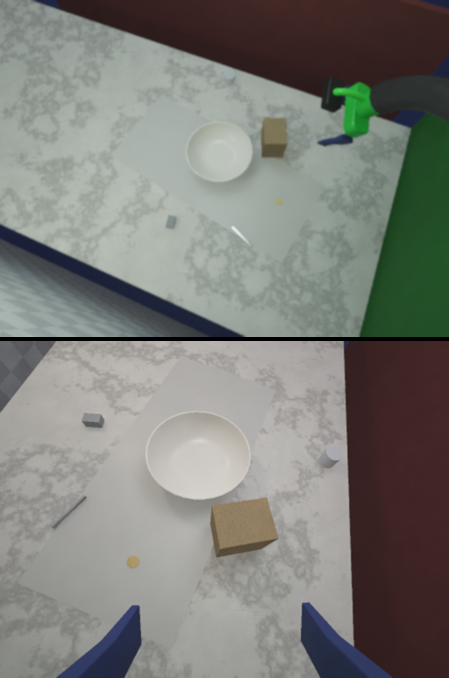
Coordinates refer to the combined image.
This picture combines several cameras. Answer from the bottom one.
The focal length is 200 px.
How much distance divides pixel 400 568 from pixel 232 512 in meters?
0.477

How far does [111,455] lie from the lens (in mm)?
398

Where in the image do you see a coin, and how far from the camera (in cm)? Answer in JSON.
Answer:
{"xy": [132, 561], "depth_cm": 33.2}

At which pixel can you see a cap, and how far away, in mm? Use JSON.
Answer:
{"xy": [331, 457], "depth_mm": 411}

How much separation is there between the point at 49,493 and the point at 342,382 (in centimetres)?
72.2

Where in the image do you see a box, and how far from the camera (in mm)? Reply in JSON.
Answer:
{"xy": [242, 526], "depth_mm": 277}

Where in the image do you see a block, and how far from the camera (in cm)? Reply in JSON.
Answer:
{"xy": [93, 420], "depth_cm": 40.5}

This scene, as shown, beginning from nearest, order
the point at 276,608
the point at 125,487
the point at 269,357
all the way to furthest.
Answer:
the point at 276,608 → the point at 125,487 → the point at 269,357

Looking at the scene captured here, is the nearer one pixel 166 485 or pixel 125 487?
pixel 166 485

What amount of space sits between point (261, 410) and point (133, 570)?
435 millimetres

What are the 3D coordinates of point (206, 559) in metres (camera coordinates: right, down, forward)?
(-0.031, 0.086, 0.347)

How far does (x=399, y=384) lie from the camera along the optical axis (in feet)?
2.007

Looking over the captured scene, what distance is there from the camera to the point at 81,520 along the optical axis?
350 mm

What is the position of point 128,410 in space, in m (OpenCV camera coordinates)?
(-0.210, -0.218, 0.442)

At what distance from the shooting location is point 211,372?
504 mm

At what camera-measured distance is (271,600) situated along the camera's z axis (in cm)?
33.5

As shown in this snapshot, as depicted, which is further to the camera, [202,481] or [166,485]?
[202,481]

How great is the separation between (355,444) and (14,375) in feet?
3.467

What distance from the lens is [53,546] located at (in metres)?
0.331

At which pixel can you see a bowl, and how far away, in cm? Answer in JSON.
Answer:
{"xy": [197, 455], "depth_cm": 41.2}

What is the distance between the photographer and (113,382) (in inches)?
18.32

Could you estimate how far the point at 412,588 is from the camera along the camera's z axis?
17.53 inches
